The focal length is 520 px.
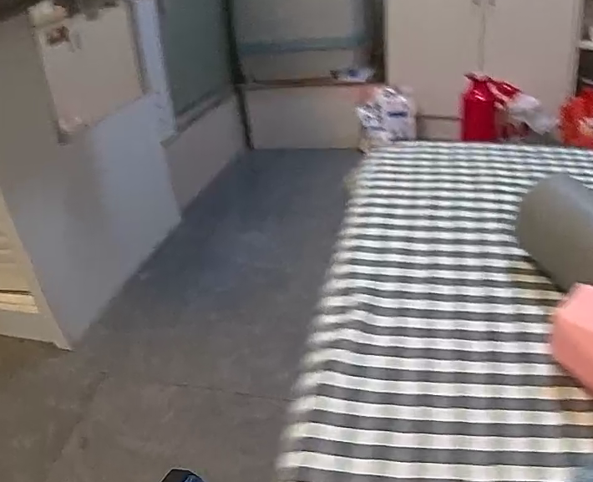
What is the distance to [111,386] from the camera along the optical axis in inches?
41.50

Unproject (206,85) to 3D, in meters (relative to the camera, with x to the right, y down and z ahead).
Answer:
(-0.351, -0.579, 1.845)

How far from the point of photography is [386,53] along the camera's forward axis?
6.086ft

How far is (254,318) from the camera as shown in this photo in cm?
117.8

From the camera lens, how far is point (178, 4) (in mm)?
1595

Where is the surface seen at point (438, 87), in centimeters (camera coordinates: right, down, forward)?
(51.0, -59.7, 184.7)

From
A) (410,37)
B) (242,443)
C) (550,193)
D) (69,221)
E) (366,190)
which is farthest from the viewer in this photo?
(410,37)

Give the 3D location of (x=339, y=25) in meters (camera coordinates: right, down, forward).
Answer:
(0.120, -0.796, 1.779)

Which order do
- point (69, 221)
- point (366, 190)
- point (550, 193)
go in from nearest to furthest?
1. point (550, 193)
2. point (366, 190)
3. point (69, 221)

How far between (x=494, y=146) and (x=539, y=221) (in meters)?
0.270

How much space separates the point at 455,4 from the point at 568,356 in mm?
1746

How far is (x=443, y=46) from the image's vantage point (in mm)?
1766

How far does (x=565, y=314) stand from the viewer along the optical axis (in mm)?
251

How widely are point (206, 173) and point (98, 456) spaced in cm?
117.8

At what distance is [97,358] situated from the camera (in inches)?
45.08

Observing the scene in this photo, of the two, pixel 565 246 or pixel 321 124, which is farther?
pixel 321 124

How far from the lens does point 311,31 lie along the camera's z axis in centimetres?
181.7

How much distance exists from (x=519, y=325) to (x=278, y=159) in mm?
1743

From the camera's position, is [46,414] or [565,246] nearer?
[565,246]

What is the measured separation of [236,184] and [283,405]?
1061 millimetres

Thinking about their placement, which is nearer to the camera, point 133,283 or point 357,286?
point 357,286

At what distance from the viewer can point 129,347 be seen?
1160 millimetres

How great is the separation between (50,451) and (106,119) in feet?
2.692
